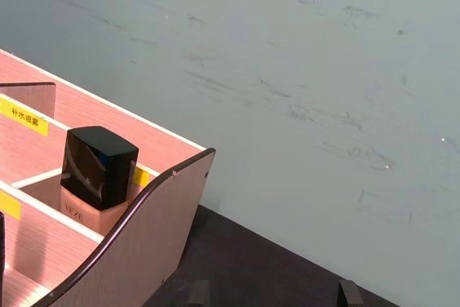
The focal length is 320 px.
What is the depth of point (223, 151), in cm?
42.1
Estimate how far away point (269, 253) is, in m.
0.390
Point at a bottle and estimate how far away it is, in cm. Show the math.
Position in the image: (100, 159)
Edge pixels: (62, 172), (129, 186)
Size in the image = sqrt((129 - 62)^2 + (186 - 172)^2) = 68 px
Physical size ≈ 4.1 cm
Distance = focal length * physical size / size in the image = 320 * 4.1 / 68 = 19.3 cm
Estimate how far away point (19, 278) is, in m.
0.214
